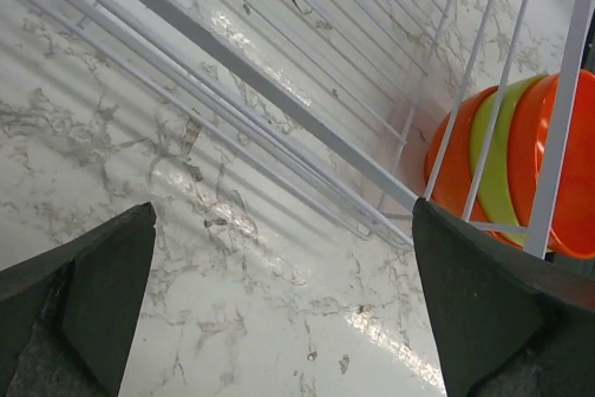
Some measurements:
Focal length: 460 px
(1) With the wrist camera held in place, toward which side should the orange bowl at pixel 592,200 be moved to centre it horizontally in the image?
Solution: Left
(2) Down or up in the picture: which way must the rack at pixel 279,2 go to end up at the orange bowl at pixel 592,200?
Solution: Down
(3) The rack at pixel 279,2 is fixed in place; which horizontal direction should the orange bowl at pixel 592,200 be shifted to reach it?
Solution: Left
